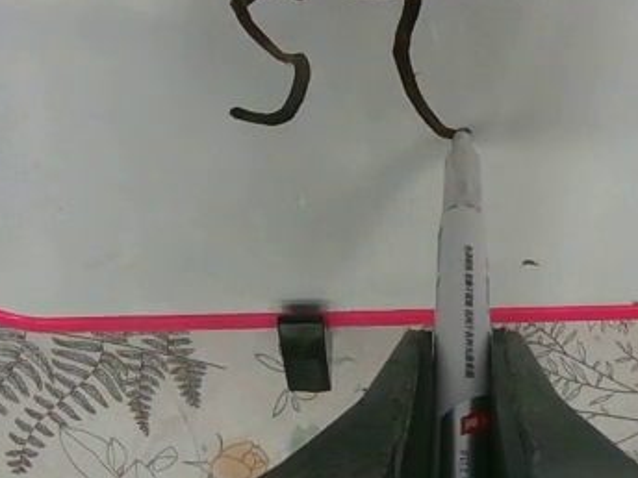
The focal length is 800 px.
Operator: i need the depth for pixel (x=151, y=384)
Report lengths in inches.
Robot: 11.1 inches
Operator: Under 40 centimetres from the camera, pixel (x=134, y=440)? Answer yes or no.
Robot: yes
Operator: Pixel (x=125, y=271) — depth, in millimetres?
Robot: 240 millimetres
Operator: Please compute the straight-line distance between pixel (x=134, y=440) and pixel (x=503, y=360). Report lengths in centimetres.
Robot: 19.0 centimetres
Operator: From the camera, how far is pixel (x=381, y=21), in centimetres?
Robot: 16.9 centimetres
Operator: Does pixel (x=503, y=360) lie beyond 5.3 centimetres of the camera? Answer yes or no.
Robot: yes
